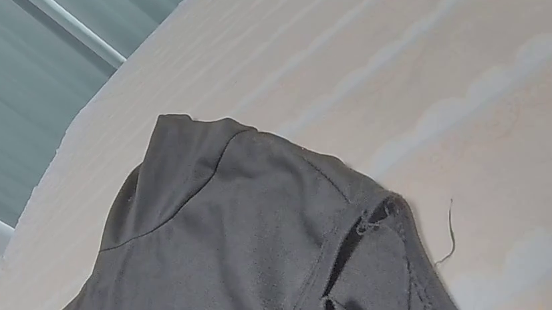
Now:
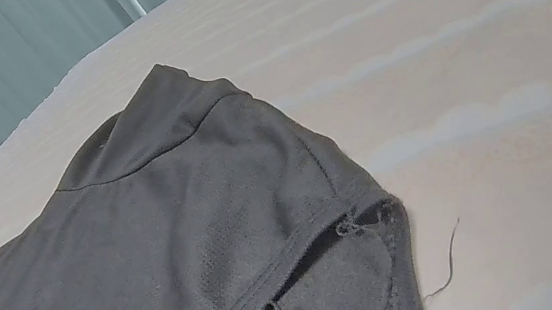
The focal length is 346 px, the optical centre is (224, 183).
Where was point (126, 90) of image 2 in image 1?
[134, 142]
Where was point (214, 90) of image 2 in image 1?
[222, 130]
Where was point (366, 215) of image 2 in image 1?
[376, 213]
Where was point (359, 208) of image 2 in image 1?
[370, 209]
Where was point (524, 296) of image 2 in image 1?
[513, 248]
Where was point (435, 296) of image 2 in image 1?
[445, 262]
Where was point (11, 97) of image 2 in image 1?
[16, 168]
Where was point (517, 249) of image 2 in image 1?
[501, 212]
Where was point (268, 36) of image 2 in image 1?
[254, 66]
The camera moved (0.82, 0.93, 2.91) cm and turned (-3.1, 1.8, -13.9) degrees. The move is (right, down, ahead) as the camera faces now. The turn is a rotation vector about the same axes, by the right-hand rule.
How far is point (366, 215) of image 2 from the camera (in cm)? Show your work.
In image 1: (376, 213)
Lens distortion: too large to triangulate
Depth ≈ 11.0 cm
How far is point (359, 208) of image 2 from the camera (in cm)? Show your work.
In image 1: (370, 209)
Lens distortion: too large to triangulate
Depth ≈ 11.0 cm
